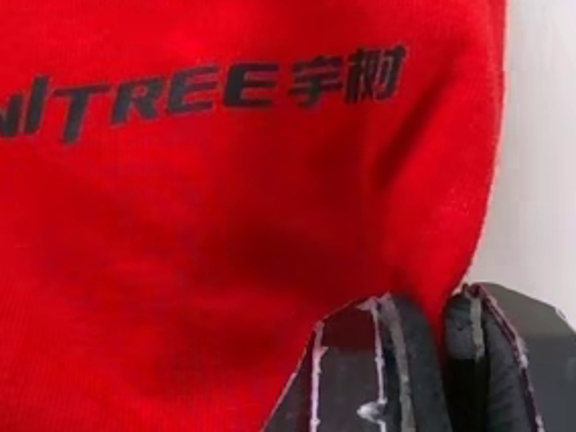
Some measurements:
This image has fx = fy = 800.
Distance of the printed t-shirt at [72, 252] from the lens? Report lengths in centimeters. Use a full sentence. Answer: The printed t-shirt at [72, 252] is at a depth of 10.5 centimetres.
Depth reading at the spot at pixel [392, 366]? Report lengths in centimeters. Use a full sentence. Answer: From the viewpoint of this photo, the spot at pixel [392, 366] is 7.2 centimetres away.
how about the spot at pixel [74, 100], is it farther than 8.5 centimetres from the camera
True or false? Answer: True
